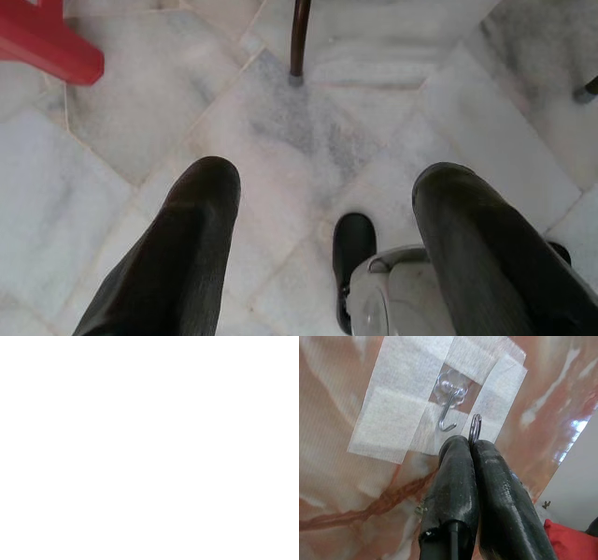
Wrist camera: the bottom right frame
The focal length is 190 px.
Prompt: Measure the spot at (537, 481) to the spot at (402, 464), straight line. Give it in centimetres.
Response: 19.0 cm

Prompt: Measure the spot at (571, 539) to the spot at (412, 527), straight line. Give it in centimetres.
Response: 95.6 cm

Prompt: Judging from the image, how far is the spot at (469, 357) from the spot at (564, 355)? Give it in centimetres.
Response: 10.5 cm

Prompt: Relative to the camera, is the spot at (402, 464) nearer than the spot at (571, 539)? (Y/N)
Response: Y

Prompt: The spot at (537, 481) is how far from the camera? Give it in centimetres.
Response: 24.1 cm

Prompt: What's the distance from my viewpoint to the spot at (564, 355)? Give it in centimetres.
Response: 16.5 cm

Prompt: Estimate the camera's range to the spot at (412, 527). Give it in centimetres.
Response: 15.8 cm

